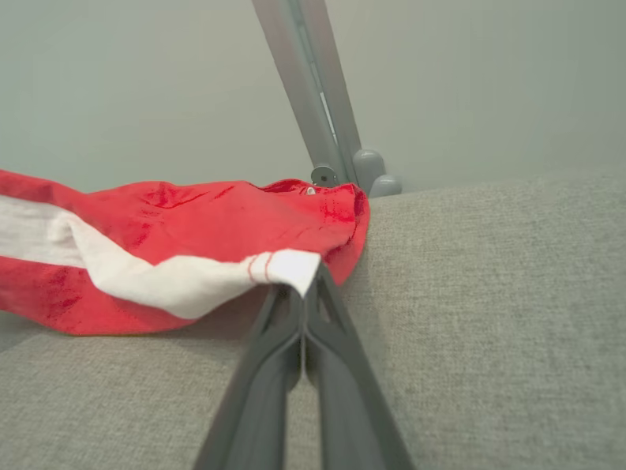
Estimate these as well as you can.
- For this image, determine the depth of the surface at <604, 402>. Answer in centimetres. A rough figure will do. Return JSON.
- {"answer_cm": 10}
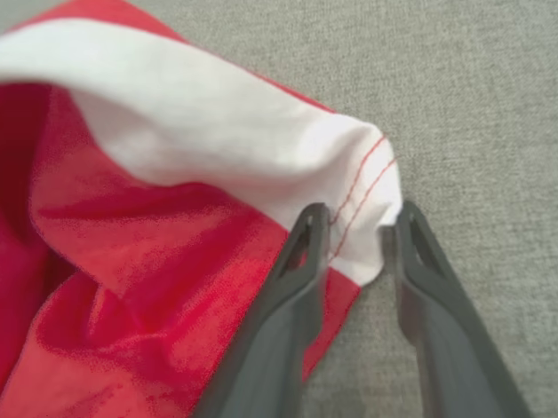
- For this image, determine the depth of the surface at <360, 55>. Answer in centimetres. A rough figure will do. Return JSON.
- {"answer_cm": 14}
